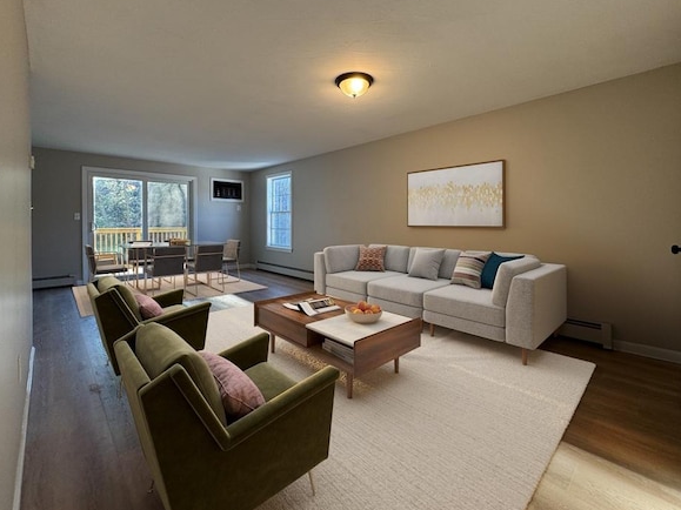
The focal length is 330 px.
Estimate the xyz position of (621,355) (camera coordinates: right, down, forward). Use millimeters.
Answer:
(2563, 913, 3025)

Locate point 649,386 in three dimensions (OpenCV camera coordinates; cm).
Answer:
(229, 97, 246)

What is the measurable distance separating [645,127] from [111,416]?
474 cm

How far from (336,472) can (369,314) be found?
1.12m

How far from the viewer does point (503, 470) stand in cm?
165

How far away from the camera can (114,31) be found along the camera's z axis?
2310mm

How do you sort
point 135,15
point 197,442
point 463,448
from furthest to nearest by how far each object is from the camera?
point 135,15 > point 463,448 > point 197,442

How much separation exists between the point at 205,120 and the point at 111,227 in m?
3.94

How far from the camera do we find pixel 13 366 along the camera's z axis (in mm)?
1503

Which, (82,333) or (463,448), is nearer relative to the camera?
(463,448)

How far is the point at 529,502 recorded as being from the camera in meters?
1.47

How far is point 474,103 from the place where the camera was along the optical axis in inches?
143

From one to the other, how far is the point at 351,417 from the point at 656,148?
11.2 ft

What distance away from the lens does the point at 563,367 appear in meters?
2.75

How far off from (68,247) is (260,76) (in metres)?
5.60

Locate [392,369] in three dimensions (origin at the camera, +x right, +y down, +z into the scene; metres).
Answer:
(0.42, 0.92, 2.69)

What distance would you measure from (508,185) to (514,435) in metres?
2.80

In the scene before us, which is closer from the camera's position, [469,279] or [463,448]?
[463,448]

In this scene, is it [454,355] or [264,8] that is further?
[454,355]

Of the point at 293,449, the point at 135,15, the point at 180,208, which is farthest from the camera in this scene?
the point at 180,208

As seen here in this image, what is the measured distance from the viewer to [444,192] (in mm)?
4382

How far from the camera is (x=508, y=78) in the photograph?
9.84 feet

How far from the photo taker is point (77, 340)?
3.43 meters
